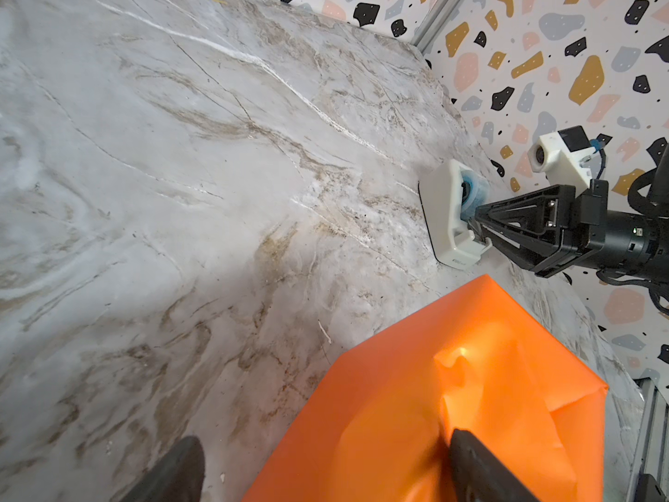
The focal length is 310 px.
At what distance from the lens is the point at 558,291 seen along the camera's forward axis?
1.602 feet

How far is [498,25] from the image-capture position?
1.994 ft

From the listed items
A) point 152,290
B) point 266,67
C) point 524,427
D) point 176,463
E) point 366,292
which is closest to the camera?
point 176,463

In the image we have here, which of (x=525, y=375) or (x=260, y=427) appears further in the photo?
(x=260, y=427)

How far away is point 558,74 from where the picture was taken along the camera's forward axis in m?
0.556

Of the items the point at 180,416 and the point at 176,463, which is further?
the point at 180,416

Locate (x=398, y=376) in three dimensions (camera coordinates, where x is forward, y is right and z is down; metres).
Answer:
(0.111, 0.023, 0.043)

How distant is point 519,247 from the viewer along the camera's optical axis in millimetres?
351

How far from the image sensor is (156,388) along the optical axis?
0.545 ft

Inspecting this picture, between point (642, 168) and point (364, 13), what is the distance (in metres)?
0.509

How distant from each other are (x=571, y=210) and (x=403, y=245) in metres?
0.157

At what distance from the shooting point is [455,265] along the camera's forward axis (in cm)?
36.4

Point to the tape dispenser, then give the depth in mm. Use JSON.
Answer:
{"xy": [448, 214], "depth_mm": 359}

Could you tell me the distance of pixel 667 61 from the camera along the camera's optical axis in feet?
1.540

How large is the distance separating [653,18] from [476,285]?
0.601 metres

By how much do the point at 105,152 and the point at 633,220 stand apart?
1.435ft

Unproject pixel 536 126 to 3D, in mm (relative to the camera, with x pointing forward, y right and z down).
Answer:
(589, 366, -209)

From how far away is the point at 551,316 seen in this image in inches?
17.34
